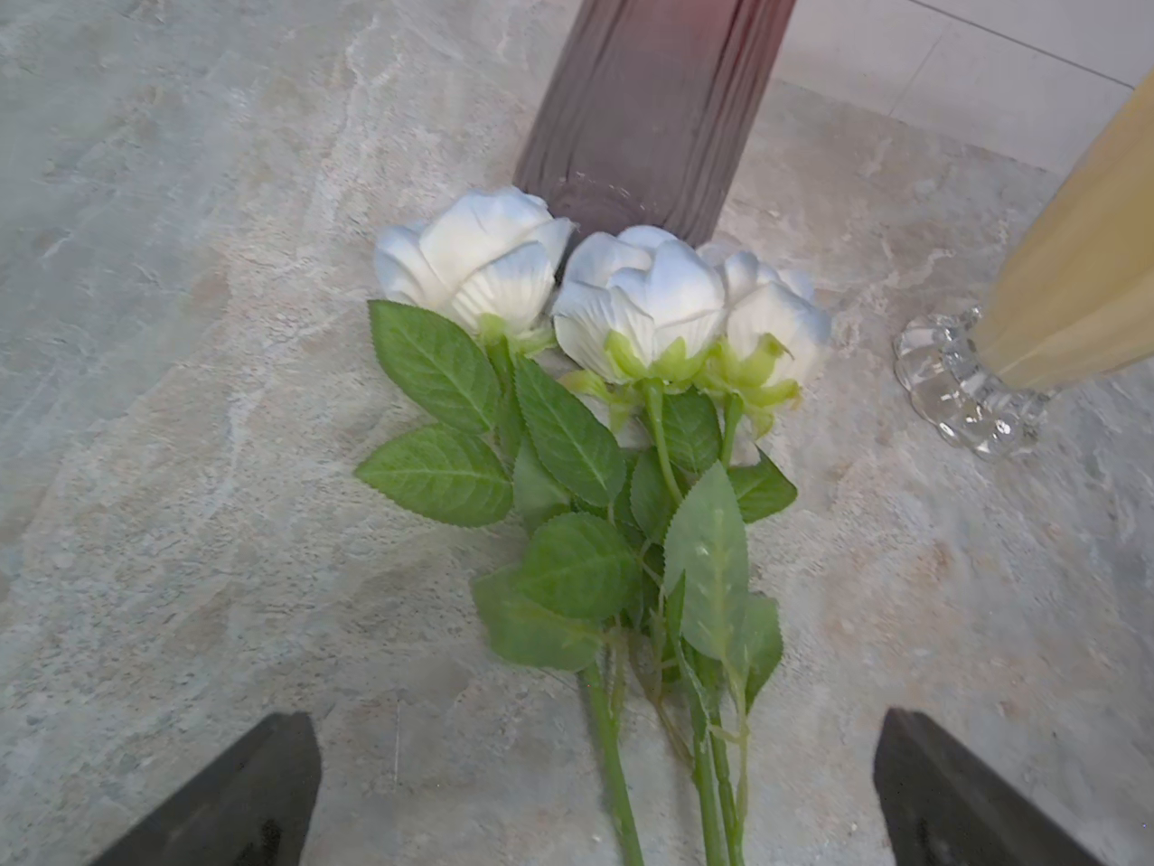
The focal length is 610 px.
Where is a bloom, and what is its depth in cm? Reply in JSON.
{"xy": [470, 265], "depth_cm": 22.1}
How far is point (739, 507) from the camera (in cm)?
23.4
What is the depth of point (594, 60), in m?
0.24
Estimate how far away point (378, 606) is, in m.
0.20
